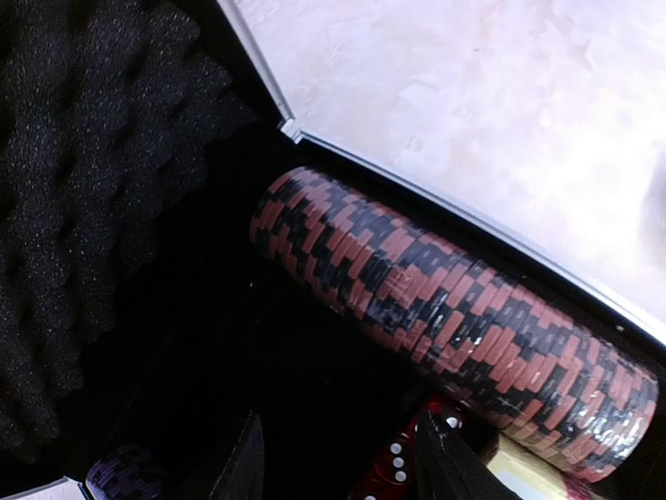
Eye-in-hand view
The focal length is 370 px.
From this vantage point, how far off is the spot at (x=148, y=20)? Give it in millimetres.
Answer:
72 millimetres
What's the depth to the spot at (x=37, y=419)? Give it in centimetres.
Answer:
10.7 centimetres
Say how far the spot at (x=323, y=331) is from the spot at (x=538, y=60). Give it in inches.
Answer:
6.7 inches
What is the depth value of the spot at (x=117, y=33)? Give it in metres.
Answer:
0.067 metres
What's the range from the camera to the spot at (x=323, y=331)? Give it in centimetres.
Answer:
12.4 centimetres
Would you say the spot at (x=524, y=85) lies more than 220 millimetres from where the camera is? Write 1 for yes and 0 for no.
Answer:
0
